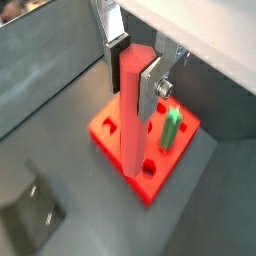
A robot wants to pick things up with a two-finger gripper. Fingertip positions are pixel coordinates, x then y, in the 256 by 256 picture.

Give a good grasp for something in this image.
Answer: [[42, 195], [52, 183]]

